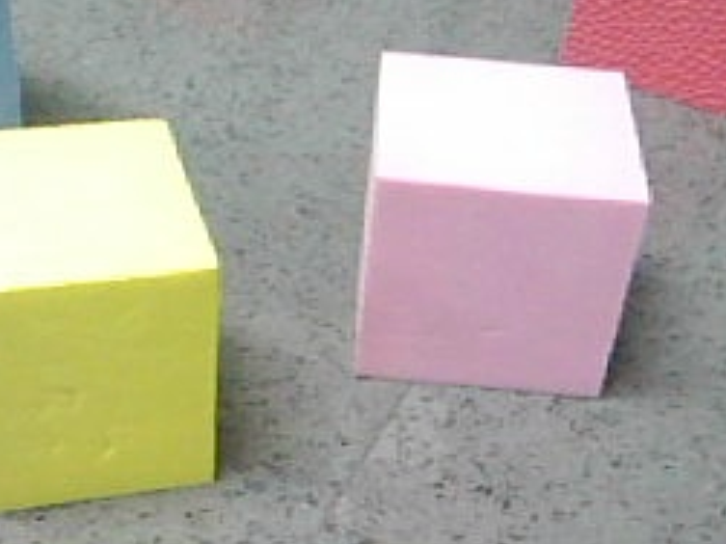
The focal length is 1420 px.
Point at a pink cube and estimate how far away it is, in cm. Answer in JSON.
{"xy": [510, 189], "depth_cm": 32.1}
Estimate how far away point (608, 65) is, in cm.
48.4
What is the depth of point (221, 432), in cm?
34.1
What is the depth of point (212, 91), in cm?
46.5
